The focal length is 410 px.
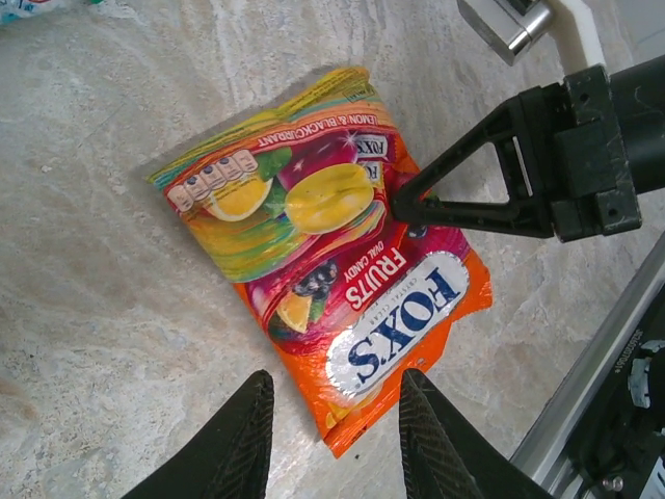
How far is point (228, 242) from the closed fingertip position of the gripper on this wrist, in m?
0.103

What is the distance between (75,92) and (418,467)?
0.206 meters

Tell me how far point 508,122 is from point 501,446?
7.81 inches

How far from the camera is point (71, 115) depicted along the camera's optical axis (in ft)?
0.599

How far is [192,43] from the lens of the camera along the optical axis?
210mm

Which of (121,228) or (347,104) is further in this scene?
(347,104)

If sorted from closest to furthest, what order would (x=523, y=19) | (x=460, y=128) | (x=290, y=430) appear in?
(x=523, y=19) → (x=290, y=430) → (x=460, y=128)

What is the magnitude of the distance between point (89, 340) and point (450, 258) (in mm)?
181

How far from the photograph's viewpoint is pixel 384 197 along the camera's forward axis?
21.7cm

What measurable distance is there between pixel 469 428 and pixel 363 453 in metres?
0.171

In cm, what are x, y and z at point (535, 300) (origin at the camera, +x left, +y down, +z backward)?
(-14.4, 3.5, -28.6)

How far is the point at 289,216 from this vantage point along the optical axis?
0.188m

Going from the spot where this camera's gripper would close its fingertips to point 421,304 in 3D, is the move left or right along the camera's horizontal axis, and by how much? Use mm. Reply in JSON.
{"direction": "right", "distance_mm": 46}

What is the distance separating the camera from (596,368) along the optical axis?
30.0 centimetres

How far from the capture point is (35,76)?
179 millimetres

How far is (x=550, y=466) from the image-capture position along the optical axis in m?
0.269

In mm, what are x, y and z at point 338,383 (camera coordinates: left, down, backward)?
(-3, 62, -193)

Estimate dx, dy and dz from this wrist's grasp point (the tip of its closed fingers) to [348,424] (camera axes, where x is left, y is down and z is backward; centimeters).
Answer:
(-0.7, 5.2, -10.3)

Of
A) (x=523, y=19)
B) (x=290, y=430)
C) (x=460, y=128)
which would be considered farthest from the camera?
(x=460, y=128)

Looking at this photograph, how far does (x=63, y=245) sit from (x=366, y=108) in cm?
15.9

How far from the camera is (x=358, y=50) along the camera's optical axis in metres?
0.253

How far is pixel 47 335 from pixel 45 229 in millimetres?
45

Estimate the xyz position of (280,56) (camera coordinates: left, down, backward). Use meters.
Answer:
(0.029, -0.110, -0.230)

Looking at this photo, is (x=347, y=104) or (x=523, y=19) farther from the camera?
(x=347, y=104)

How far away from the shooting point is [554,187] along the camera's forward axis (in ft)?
0.574

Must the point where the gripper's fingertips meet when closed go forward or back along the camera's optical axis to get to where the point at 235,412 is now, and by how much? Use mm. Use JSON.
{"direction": "back", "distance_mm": 23}

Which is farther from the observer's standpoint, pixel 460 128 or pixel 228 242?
pixel 460 128
